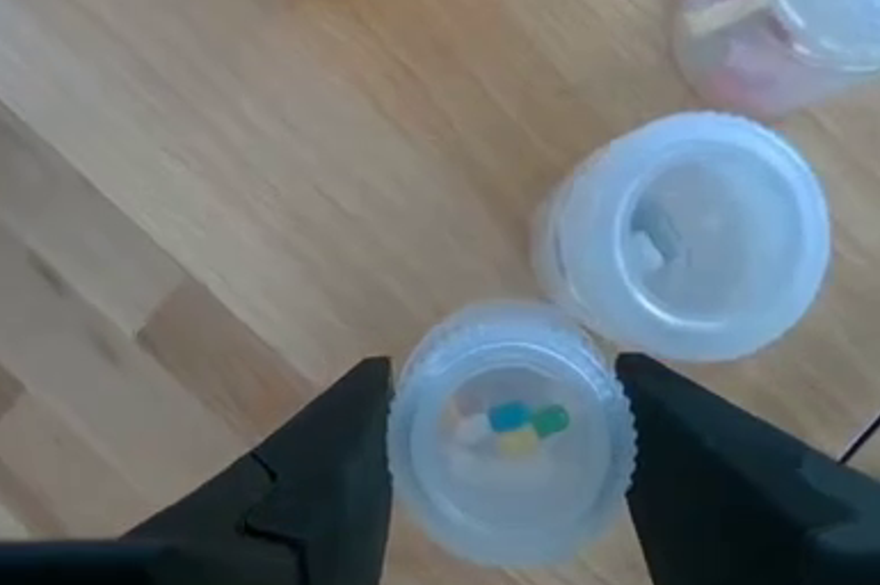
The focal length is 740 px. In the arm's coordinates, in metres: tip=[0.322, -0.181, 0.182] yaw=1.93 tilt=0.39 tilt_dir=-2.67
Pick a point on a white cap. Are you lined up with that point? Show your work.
White cap: pixel (510, 430)
Going straight down, the gripper lands at: (513, 386)
Gap right in the picture ≈ -0.001 m
Gap up in the picture ≈ -0.005 m
Picture right, in the arm's axes = (cos(yaw), sin(yaw)) = (cos(1.93), sin(1.93)) = (-0.352, 0.936)
Picture up, in the arm's axes = (-sin(yaw), cos(yaw)) = (-0.936, -0.352)
Move = gap right × picture right + gap up × picture up = -0.001 × (-0.352, 0.936) + (-0.005) × (-0.936, -0.352) = (0.005, 0.001) m
Goal = tip + move = (0.322, -0.181) + (0.005, 0.001) = (0.327, -0.180) m
Length of the move = √(0.005² + 0.001²) = 0.005 m
Lined up (within 0.02 m)? 0.005 < 0.02, so yes
